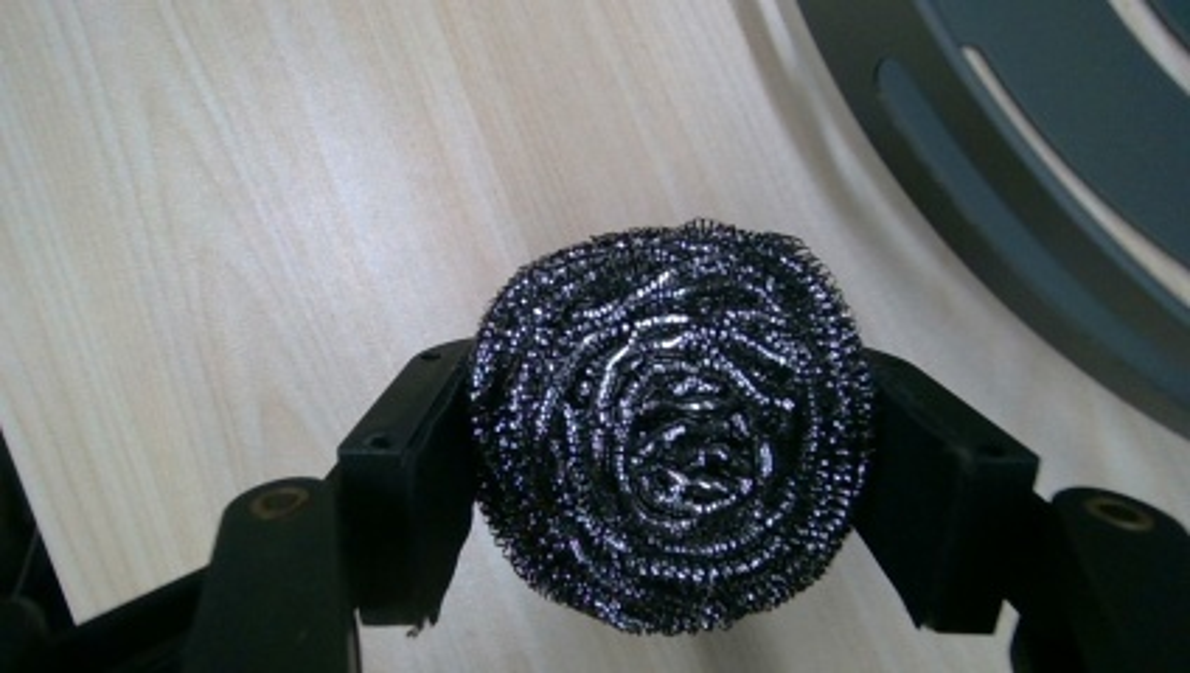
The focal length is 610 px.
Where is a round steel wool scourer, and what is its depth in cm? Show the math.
Location: (672, 391)
Opposite edges: (652, 227), (697, 629)
Apparent size = sqrt((697 - 652)**2 + (629 - 227)**2) = 405 px
Physical size ~ 4.6 cm
Distance from the camera = focal length * physical size / apparent size = 610 * 4.6 / 405 = 6.9 cm
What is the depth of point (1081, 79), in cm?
15.0
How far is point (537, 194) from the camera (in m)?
0.16
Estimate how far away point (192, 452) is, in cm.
15.8
